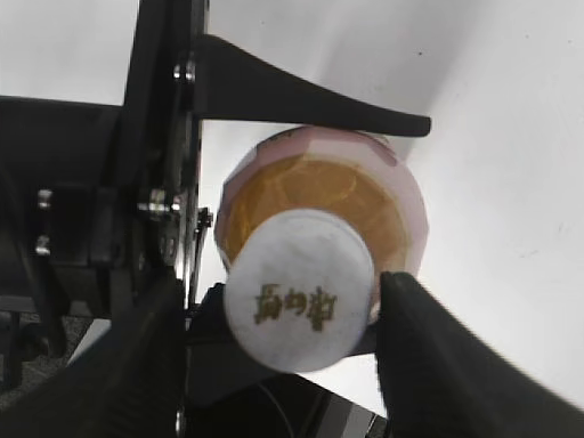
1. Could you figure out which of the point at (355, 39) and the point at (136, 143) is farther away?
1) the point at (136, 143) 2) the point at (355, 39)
2) the point at (355, 39)
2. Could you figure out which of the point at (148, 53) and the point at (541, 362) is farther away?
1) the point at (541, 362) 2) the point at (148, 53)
1) the point at (541, 362)
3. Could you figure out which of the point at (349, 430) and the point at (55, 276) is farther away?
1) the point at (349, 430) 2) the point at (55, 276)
1) the point at (349, 430)
